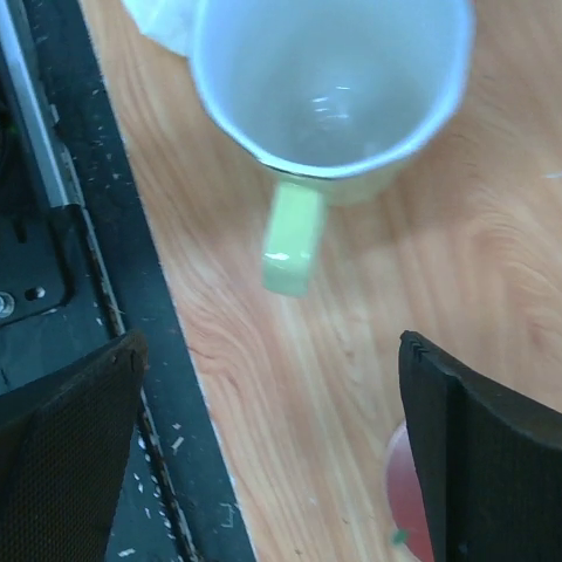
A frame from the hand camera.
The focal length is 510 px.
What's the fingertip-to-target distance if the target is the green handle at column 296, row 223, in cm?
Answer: 4.0 centimetres
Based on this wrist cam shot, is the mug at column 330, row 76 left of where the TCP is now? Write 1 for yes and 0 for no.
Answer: 0
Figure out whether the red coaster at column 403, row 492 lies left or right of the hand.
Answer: right
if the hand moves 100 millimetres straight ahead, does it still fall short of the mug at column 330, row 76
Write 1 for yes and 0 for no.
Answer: 1
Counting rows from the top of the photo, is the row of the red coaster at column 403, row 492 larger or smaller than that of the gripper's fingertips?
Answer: larger
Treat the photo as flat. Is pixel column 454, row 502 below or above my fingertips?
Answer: below
